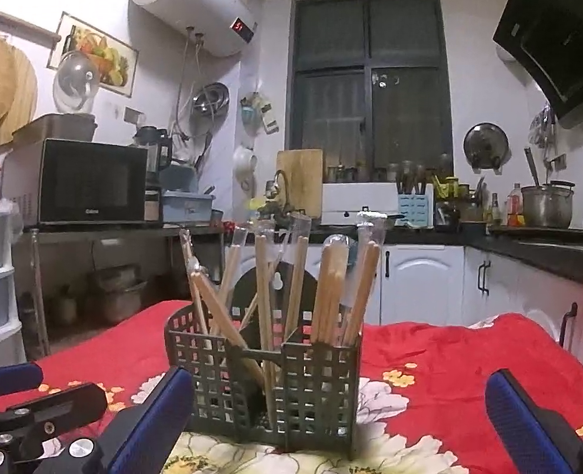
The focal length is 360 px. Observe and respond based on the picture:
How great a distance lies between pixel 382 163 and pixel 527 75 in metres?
1.237

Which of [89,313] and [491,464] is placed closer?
[491,464]

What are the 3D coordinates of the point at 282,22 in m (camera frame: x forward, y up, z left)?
(2.494, 1.695, 0.127)

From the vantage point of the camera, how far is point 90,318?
1.242 m

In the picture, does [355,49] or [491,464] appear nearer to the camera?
[491,464]

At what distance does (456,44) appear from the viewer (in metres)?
2.096

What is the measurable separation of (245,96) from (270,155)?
0.462 meters

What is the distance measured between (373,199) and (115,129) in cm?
160.1

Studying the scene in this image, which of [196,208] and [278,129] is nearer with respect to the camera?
[196,208]

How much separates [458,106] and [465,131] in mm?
181

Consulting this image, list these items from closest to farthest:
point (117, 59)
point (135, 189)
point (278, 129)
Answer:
1. point (135, 189)
2. point (117, 59)
3. point (278, 129)

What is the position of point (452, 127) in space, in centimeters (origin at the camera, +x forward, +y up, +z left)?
(211.1, 73.6, -102.0)

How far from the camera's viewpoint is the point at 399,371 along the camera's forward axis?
432 mm

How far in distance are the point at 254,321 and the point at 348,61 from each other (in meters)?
2.579

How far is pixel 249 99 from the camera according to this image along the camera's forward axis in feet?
7.694

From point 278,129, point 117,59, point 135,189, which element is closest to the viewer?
point 135,189

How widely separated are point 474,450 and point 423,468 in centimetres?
5.2

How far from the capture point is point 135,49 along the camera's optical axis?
166.9 cm

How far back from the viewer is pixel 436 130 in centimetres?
223.8

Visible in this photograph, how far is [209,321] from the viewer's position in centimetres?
37.7

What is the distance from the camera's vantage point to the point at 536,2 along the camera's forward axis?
92.4cm

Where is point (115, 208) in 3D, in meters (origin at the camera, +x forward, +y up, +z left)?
(1.105, 0.104, 0.592)

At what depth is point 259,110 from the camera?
243.3 cm
